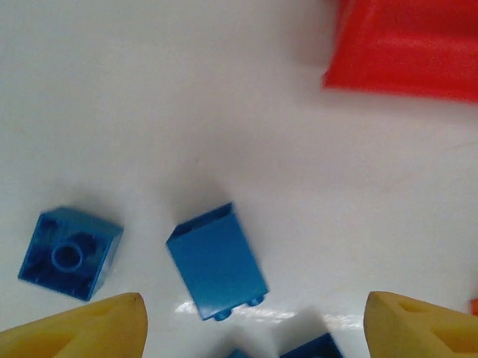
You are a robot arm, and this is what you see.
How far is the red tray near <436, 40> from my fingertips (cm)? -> 11.7
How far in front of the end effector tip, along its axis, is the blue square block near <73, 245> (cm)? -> 4.9
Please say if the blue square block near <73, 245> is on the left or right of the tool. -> left
